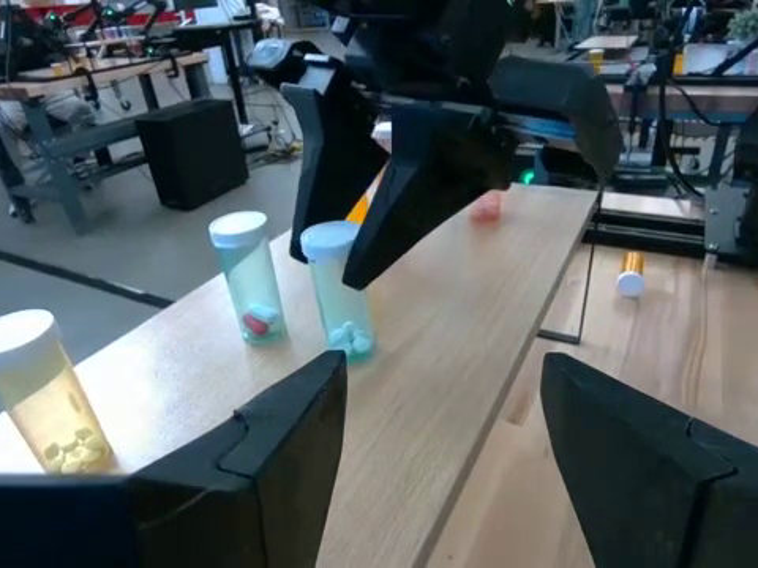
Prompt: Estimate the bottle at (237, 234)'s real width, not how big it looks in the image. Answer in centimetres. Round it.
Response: 2 cm

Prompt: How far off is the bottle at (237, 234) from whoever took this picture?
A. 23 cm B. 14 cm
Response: A. 23 cm

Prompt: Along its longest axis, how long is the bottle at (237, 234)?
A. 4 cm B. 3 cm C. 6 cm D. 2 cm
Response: C. 6 cm

